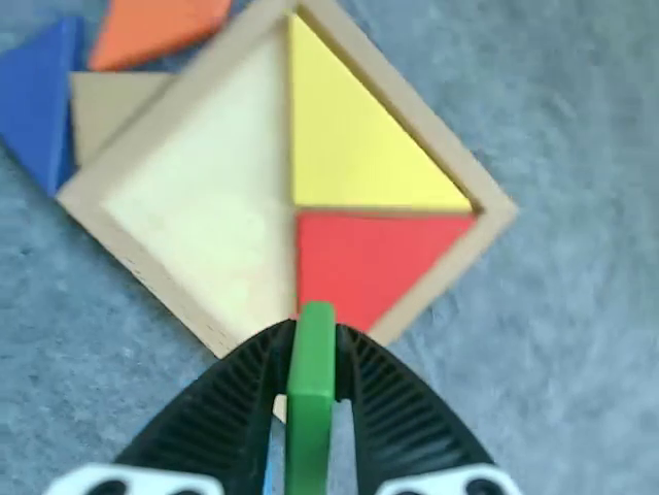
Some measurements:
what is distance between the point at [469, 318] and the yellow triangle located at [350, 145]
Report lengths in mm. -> 83 mm.
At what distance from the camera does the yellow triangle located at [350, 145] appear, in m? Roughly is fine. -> 0.17 m.
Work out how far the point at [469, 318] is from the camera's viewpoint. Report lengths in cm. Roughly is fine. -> 19 cm.
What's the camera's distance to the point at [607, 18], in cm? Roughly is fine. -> 19 cm.
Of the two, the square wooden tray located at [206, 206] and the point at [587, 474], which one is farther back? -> The point at [587, 474].
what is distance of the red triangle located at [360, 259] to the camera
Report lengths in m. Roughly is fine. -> 0.17 m.
